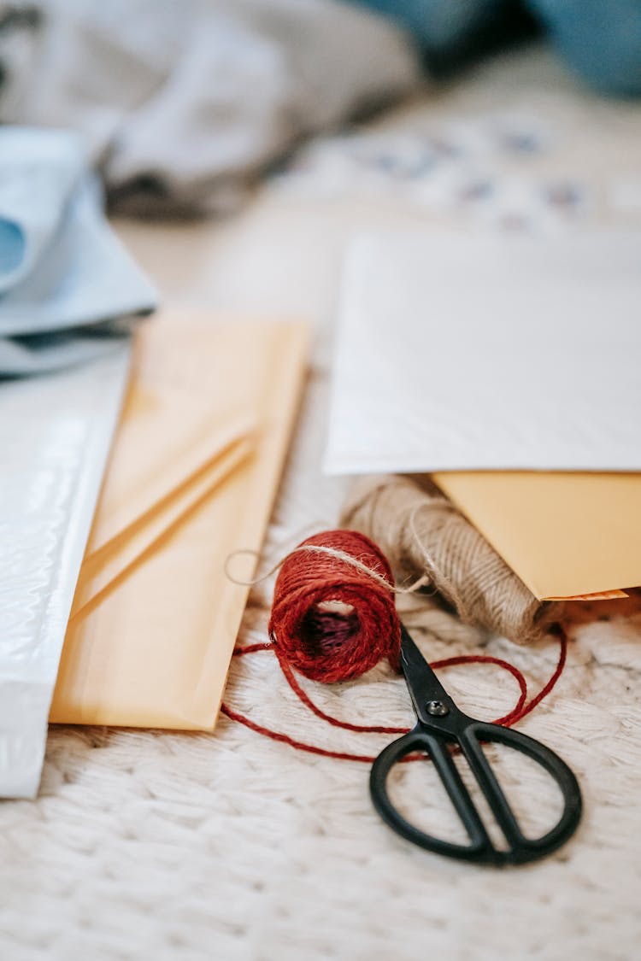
> Which is closer to the camera if you compare the manila envelope at (179, 528) and the scissor blade? Tell me briefly.
It looks like the scissor blade is nearer.
> How wide does the hand have to open to take the natural jute twine? Round it. Tell me briefly.
2 in, roughly.
> The scissors is how far from the camera? Round it. Tell me briefly.
Roughly 19 in from the viewpoint.
